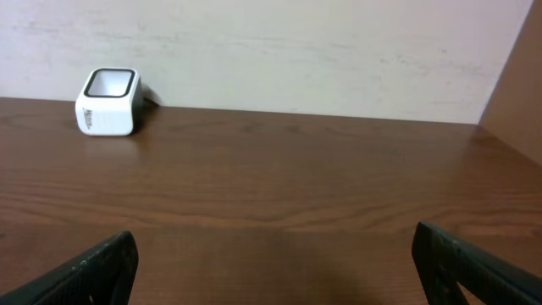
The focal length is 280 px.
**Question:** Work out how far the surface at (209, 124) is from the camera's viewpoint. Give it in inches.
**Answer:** 22.1 in

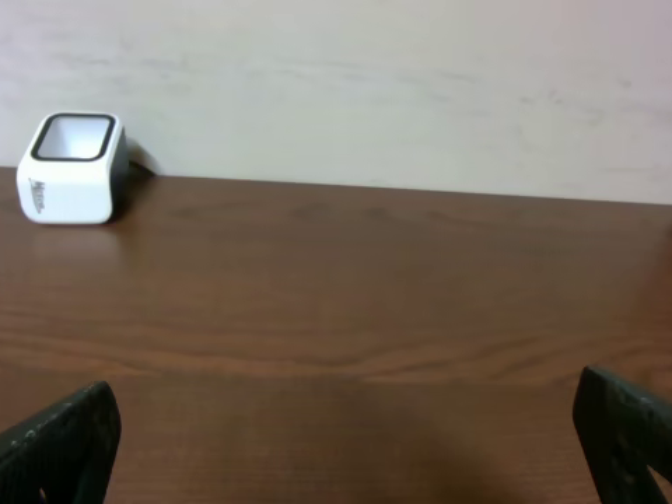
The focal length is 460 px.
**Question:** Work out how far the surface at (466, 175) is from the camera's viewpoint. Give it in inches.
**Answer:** 25.2 in

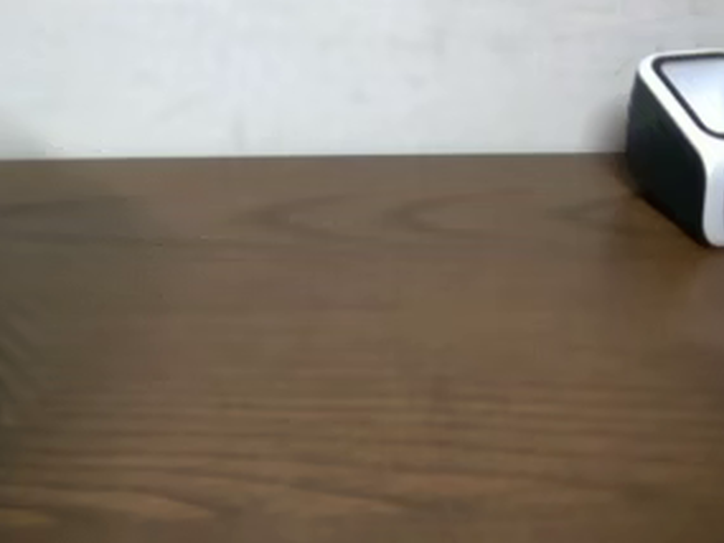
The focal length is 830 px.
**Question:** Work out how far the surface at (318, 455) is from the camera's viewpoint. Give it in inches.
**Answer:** 14.0 in

